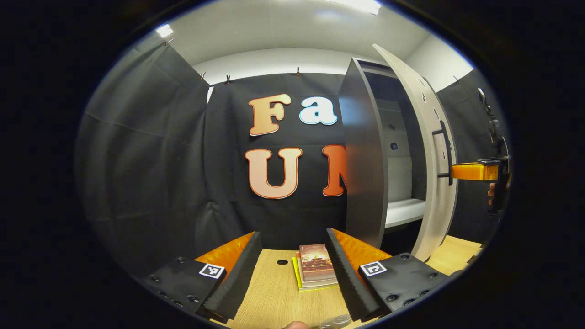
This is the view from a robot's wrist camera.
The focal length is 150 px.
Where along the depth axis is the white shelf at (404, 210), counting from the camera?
0.368 meters.

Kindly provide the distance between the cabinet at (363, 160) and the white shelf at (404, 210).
0.258 meters.

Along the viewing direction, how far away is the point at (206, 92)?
0.811 meters.

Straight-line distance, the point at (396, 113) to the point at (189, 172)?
1.199 meters.

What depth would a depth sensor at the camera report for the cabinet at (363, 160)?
0.445 meters.

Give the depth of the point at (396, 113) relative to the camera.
0.614 meters.

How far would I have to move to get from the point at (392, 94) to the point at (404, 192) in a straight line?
0.575 meters.

